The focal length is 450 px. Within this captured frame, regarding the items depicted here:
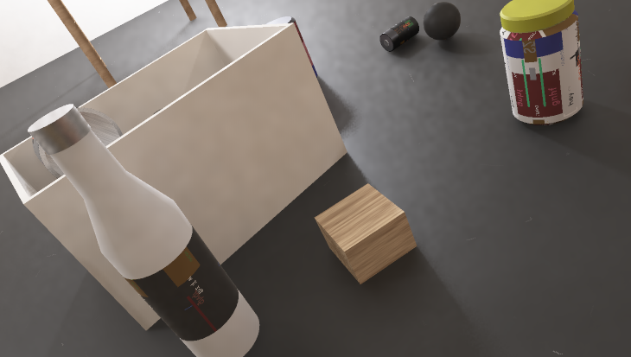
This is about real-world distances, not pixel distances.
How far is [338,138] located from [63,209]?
0.303 meters

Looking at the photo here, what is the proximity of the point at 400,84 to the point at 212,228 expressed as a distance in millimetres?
351

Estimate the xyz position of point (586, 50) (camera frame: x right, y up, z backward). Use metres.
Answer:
(0.322, 0.152, -0.541)

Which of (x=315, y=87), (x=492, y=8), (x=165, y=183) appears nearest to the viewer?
(x=165, y=183)

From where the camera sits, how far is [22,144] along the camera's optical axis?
51.1cm

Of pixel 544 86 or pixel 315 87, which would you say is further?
pixel 315 87

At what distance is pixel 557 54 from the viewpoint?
411 mm

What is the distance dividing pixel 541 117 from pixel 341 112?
0.277 meters

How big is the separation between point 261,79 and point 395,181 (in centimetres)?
17.6

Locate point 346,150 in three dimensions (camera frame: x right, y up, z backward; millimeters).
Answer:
(38, 34, -563)

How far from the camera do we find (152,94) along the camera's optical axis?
0.590 meters

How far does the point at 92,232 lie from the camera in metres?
0.392

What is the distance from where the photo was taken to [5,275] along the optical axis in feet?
2.140

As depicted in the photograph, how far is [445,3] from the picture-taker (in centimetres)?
68.5

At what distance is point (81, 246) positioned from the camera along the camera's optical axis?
0.389 m

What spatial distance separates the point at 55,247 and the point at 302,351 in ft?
1.572

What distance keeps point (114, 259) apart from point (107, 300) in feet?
0.791

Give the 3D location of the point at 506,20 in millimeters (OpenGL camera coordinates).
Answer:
(175, 145, -417)

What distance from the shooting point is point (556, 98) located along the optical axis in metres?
0.435

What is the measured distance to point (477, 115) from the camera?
1.709ft

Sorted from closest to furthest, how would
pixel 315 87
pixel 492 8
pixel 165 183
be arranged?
1. pixel 165 183
2. pixel 315 87
3. pixel 492 8

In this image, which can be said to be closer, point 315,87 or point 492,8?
point 315,87
